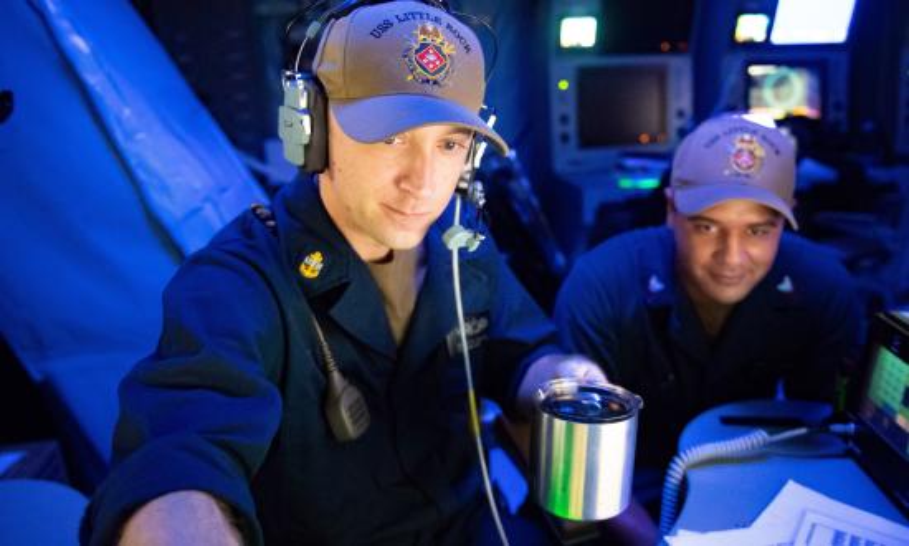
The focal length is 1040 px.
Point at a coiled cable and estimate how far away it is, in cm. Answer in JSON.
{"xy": [723, 454], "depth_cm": 116.1}
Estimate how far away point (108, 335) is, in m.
1.460
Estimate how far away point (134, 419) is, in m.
0.906
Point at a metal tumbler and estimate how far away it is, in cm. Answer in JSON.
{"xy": [584, 449], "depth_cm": 96.0}
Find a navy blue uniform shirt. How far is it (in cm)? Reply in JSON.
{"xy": [681, 349], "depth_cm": 140.6}
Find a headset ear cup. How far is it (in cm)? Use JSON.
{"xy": [318, 129], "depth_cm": 106.7}
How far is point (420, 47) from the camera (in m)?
1.031
